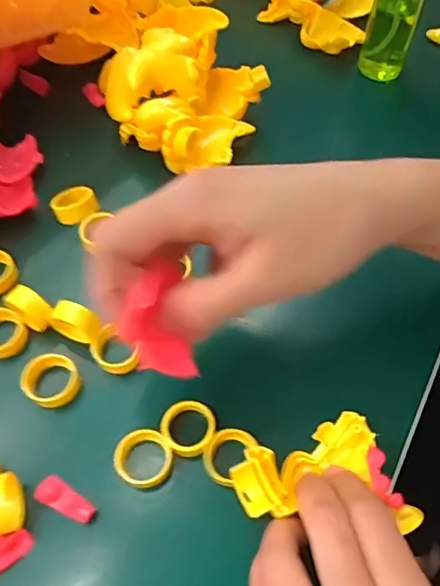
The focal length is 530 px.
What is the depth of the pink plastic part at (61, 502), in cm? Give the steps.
Endpoints: (38, 484), (95, 516)
Physical size ≈ 3.0 cm
Size in pixels = √((95 - 38)² + (516 - 484)²) = 65 px
Depth = focal length · physical size / size in pixels = 530 · 3.0 / 65 = 24.5 cm
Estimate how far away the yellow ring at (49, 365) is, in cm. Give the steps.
Endpoints: (19, 381), (81, 381)
Physical size ≈ 3.2 cm
Size in pixels = 81 - 19 = 62 px
Depth = focal length · physical size / size in pixels = 530 · 3.2 / 62 = 27.4 cm
